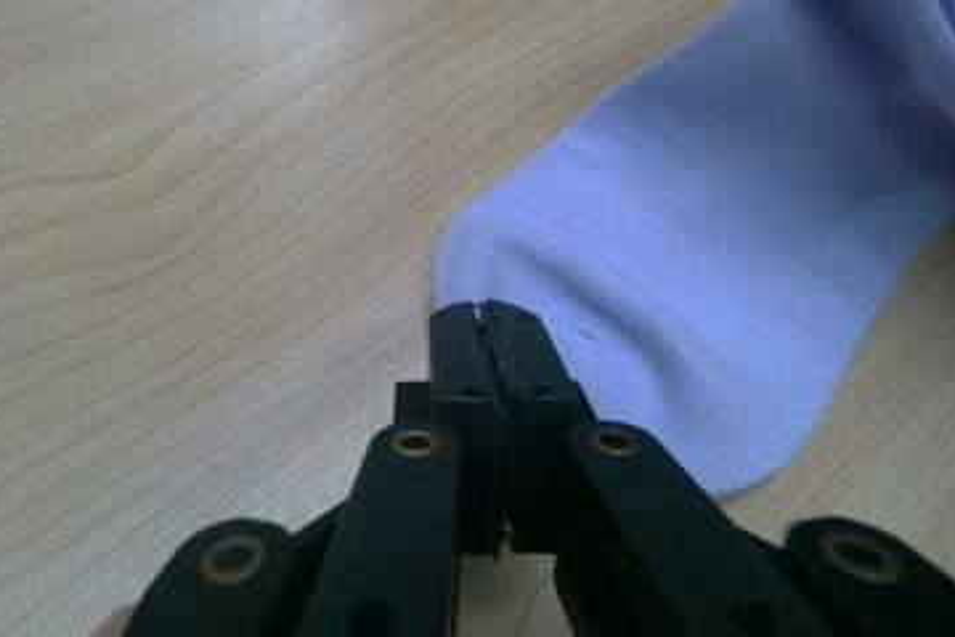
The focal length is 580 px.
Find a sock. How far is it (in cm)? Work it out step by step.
Pixel: (706, 232)
Edge pixels: (616, 91), (894, 281)
Size in pixels = √((894 − 616)² + (281 − 91)²) = 337 px
Physical size ≈ 7.5 cm
Distance = focal length × physical size / size in pixels = 580 × 7.5 / 337 = 12.9 cm
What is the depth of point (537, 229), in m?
0.115
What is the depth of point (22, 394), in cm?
10.5
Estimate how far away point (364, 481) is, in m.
0.064
